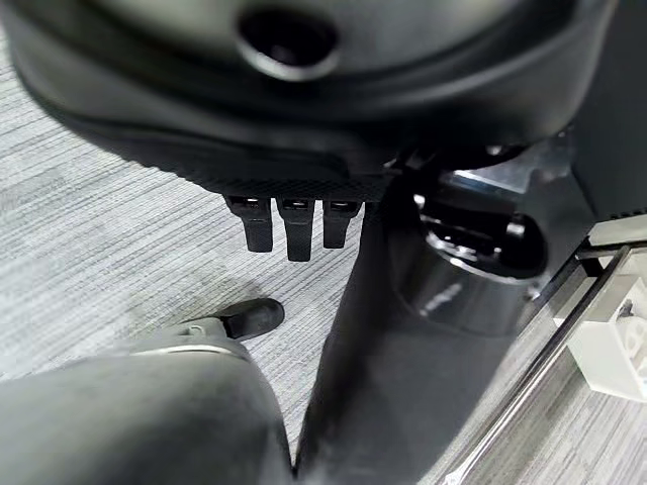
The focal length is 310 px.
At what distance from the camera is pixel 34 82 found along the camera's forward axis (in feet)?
0.17

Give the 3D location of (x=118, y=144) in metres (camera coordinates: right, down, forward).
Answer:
(-0.045, -0.022, 0.063)

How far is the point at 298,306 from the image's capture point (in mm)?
638

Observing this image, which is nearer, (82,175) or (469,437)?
(82,175)

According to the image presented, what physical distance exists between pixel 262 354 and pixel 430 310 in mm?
585

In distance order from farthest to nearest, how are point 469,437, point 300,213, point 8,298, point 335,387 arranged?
point 469,437 → point 8,298 → point 300,213 → point 335,387

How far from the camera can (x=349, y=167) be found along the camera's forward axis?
0.221 ft

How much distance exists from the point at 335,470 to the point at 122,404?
6.3 cm

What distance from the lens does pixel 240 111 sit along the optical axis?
0.06 m

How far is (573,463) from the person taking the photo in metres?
0.89

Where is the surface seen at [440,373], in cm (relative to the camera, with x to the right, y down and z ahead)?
(2.3, 2.6, 6.8)

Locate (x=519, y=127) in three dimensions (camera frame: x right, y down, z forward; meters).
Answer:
(0.031, -0.022, 0.053)

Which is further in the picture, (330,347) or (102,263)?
(102,263)

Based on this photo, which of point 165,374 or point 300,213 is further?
point 300,213

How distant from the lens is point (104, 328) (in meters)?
0.50

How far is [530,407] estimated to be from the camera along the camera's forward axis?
2.728 feet

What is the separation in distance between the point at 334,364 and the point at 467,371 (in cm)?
3.5

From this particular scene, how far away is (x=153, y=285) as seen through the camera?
1.744 feet

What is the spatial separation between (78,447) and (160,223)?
1.870 feet

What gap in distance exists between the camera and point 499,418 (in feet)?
1.72

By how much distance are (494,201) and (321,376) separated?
0.07 metres

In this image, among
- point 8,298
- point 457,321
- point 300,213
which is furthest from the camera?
point 8,298
